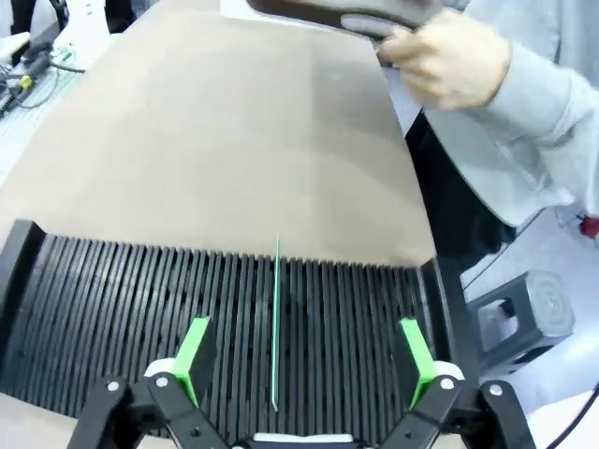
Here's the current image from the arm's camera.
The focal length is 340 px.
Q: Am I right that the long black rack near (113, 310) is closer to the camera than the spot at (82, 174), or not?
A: yes
